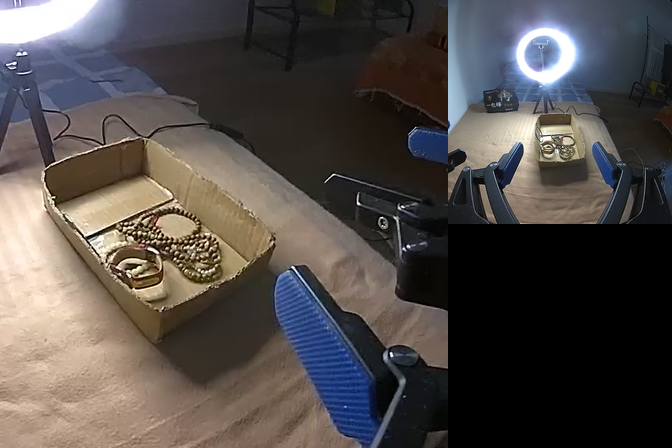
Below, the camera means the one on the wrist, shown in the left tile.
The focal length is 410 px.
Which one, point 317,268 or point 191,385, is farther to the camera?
point 317,268

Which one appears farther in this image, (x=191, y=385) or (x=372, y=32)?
(x=372, y=32)

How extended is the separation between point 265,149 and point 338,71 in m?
0.997

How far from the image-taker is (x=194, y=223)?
1.753ft

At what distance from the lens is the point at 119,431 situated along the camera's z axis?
0.325m

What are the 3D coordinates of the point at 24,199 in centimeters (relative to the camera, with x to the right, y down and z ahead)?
(-27.1, -2.9, 51.7)

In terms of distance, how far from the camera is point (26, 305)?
39.6cm

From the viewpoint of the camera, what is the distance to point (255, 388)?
0.382 meters

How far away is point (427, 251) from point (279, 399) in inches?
11.76

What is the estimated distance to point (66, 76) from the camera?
864 mm

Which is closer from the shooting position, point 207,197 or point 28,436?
point 28,436

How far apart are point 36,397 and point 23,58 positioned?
1.348ft

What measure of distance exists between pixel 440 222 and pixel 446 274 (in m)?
0.022

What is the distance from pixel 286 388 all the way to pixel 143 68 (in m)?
1.673

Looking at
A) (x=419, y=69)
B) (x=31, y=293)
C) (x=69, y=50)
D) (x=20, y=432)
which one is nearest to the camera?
(x=20, y=432)

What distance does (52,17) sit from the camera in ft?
1.416

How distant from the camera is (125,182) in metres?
0.571

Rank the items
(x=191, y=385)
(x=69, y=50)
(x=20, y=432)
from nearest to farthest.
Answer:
(x=20, y=432) → (x=191, y=385) → (x=69, y=50)

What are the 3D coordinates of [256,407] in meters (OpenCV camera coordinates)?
(0.040, 0.174, 0.367)

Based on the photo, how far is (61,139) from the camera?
64.0 cm

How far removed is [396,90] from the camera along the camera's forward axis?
1614 millimetres

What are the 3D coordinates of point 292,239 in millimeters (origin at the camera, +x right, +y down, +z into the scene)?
(92, 22, 551)

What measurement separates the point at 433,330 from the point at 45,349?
0.451 m
